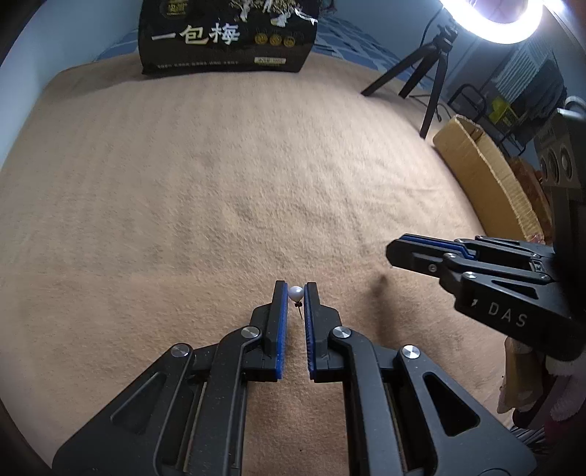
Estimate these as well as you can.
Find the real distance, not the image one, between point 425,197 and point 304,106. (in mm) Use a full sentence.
The distance from point 425,197 to point 304,106 is 174 mm.

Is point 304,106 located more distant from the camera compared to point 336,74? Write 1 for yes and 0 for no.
0

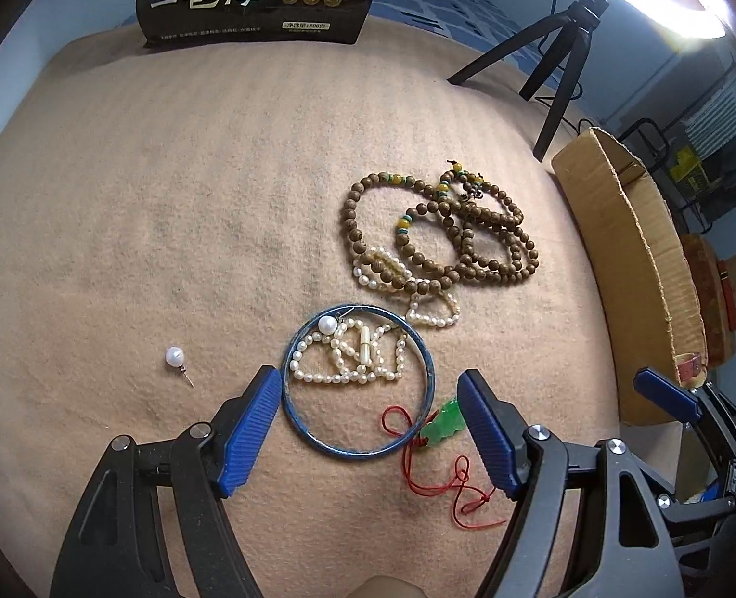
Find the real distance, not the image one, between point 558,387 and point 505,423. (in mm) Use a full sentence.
The distance from point 558,387 to point 505,423 is 112 mm.

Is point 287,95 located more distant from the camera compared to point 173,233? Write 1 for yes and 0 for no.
1

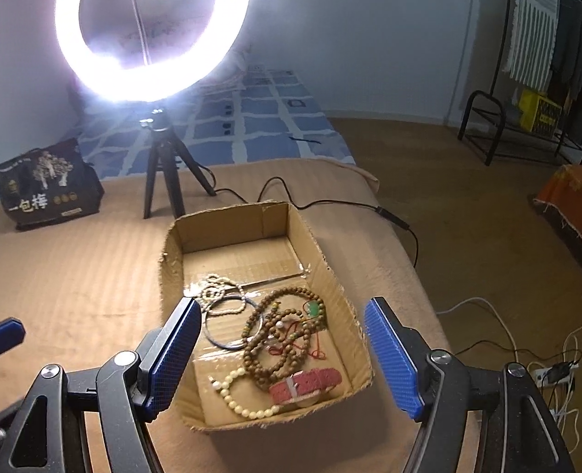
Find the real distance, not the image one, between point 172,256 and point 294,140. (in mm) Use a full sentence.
The distance from point 172,256 to point 294,140 is 460 mm.

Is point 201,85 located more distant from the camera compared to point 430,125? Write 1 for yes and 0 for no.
0

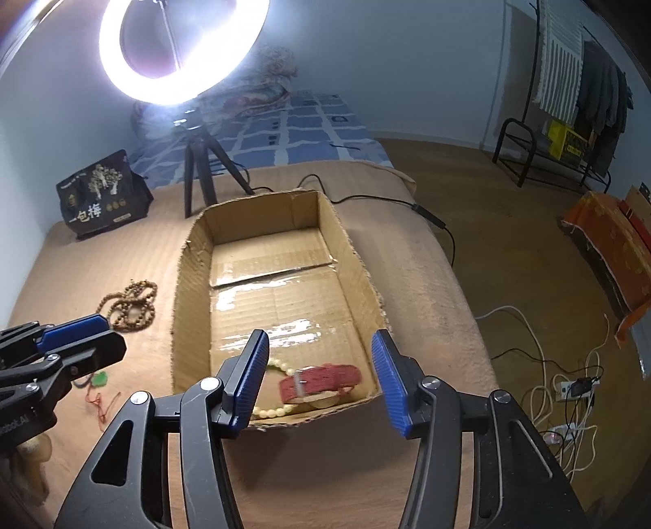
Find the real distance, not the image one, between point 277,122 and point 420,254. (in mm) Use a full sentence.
The distance from point 277,122 to point 420,254 is 744 mm.

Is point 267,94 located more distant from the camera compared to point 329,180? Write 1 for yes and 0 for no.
1

